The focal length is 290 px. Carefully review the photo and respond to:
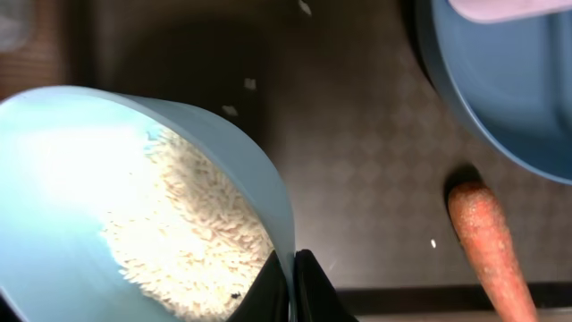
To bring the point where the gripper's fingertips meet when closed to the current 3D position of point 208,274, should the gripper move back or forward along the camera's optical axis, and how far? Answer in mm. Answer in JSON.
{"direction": "forward", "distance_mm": 37}

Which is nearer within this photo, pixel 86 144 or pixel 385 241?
pixel 86 144

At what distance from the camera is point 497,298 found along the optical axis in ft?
0.582

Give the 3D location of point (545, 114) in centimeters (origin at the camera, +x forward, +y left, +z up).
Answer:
(18.3, -16.4, 3.0)

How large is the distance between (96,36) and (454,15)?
0.196 meters

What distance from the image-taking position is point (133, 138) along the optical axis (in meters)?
0.123

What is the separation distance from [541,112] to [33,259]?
27.9 centimetres

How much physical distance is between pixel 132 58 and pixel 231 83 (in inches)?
2.17

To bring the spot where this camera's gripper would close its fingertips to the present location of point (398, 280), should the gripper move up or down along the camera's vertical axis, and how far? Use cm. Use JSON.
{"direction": "down", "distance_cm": 4.9}

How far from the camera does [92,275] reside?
0.127 meters

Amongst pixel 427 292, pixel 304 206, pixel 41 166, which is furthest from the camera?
pixel 427 292

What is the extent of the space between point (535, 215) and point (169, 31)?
0.265 meters

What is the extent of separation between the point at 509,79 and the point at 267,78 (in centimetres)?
15.0

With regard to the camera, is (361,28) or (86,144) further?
(361,28)

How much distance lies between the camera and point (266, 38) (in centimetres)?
16.3

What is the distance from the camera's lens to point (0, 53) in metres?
0.153

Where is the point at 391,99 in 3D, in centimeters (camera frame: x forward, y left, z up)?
(17.6, -6.2, 3.7)

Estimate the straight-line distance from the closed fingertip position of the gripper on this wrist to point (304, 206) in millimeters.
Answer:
89

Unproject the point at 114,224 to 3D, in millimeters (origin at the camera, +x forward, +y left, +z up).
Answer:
(133, 80, -29)

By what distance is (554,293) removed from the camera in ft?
0.696

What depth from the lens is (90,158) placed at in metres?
0.121

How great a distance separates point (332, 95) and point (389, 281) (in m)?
0.132

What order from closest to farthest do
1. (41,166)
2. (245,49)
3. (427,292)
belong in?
(41,166), (245,49), (427,292)

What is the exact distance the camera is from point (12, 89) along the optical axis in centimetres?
15.7

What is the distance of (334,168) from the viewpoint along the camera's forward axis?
180 mm

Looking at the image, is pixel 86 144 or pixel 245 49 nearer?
pixel 86 144

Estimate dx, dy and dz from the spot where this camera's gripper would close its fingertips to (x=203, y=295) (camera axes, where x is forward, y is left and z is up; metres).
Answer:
(0.038, 0.038, -0.028)
